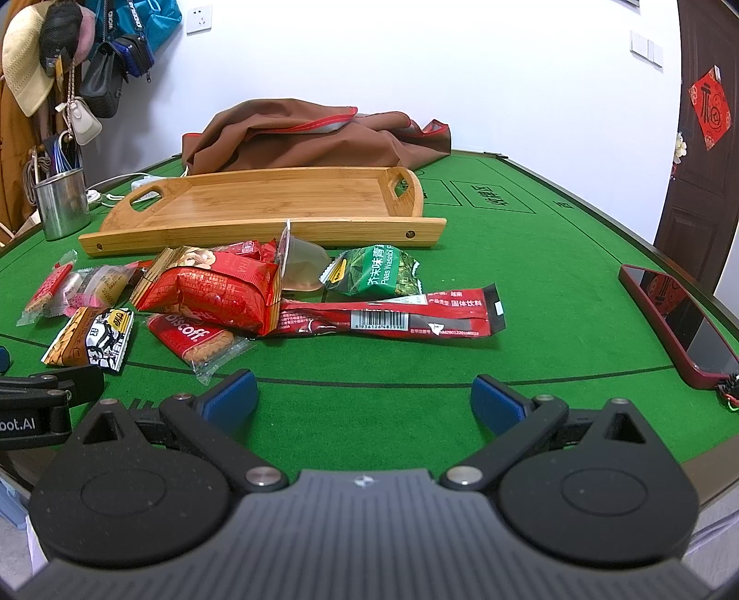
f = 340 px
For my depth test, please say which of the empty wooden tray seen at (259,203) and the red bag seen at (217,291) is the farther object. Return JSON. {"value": "empty wooden tray"}
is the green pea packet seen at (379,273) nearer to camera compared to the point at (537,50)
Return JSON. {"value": true}
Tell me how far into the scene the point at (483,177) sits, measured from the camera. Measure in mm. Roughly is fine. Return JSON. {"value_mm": 632}
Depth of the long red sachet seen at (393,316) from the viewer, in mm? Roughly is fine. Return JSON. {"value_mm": 194}
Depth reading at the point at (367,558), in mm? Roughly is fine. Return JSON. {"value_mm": 38}
